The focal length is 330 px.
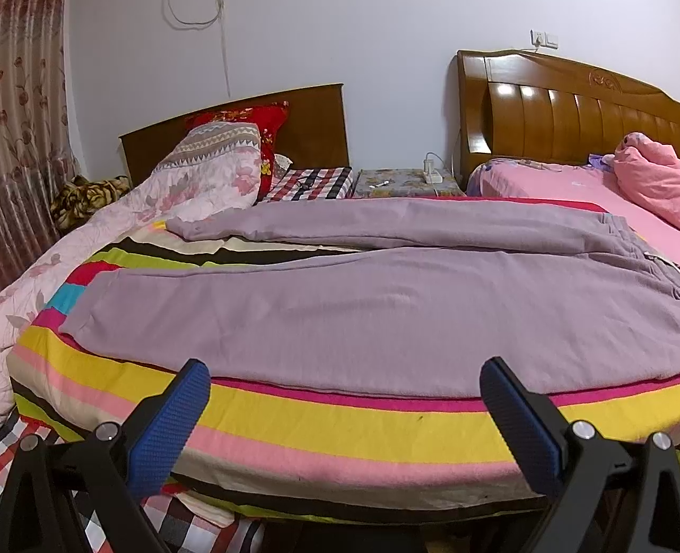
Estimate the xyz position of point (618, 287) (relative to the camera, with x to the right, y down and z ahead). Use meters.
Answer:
(0.347, 0.016, 0.302)

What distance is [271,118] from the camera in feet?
4.929

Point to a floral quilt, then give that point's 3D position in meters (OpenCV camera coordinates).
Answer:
[96, 241], at (-0.940, -0.129, 1.011)

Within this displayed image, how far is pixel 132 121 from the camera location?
168.2 centimetres

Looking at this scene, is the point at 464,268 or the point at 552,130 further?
the point at 552,130

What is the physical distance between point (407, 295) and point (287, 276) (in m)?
0.153

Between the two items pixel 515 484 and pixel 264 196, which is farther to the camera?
pixel 264 196

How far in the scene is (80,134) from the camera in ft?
5.653

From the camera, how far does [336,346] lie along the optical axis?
0.297 m

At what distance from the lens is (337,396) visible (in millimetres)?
250

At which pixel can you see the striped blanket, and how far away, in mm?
(348, 426), 225 mm

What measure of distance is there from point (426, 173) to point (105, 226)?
1461 mm

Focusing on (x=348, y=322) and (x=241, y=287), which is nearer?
(x=348, y=322)

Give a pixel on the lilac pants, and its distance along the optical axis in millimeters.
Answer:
(390,314), 330 millimeters

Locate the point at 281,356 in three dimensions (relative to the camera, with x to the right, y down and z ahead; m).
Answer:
(-0.053, 0.073, 0.291)

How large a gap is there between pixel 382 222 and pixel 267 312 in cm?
26.1

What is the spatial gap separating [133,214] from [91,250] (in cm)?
35.1

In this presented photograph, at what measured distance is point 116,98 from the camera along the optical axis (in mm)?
1596

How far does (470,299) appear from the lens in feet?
1.102

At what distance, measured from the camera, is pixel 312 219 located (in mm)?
563
